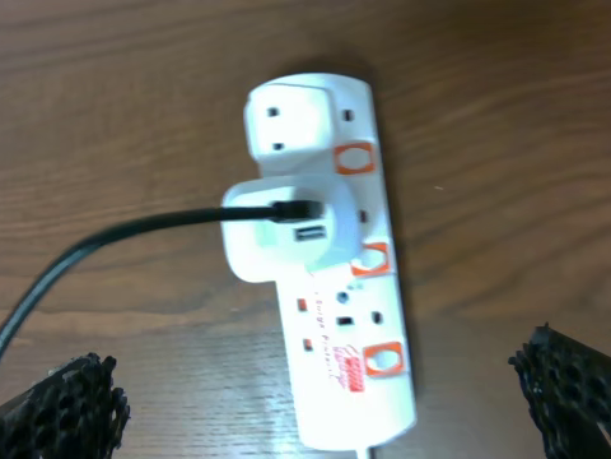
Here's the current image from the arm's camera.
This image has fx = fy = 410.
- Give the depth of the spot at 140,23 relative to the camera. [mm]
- The spot at 140,23 sits 272 mm from the camera.
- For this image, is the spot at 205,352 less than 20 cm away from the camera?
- no
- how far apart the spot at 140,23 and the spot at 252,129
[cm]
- Going straight from the spot at 140,23 to the spot at 252,129 covers 12.4 cm.
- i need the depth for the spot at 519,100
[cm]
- The spot at 519,100 appears at a camera distance of 22.6 cm.
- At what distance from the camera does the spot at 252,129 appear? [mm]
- The camera sees the spot at 252,129 at a depth of 226 mm.
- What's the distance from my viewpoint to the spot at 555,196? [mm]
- The spot at 555,196 appears at a camera distance of 224 mm.
